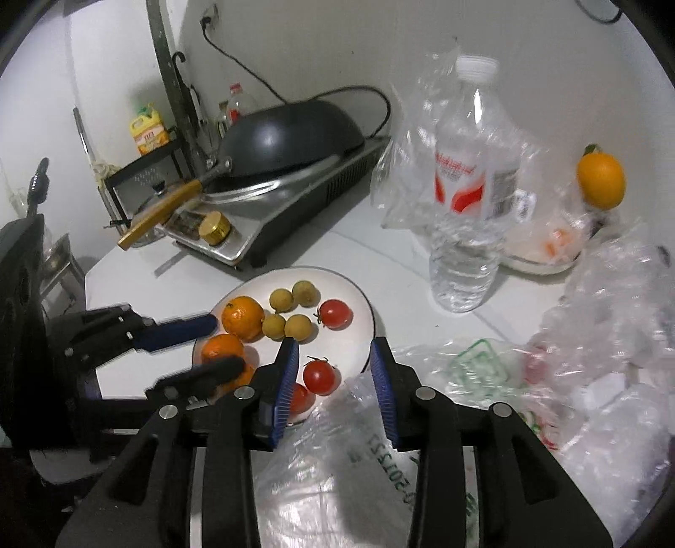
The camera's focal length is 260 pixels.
Q1. Does the red tomato at pixel x=333, y=315 have a width smaller than 0.49 inches?
(a) No
(b) Yes
A1. (a) No

Q2. The orange at pixel x=242, y=316 doesn't move. Which way, right or left, does the white plate at pixel x=345, y=347 need to travel in the image to reach it?
(a) left
(b) right
A2. (a) left

Q3. Going from the red tomato at pixel x=333, y=315 to the orange at pixel x=242, y=316, what are the camera-frame left/right, up/down and forward/back distances?
(a) right 3 inches, down 0 inches, back 0 inches
(b) left 3 inches, down 0 inches, back 0 inches
A3. (b) left 3 inches, down 0 inches, back 0 inches

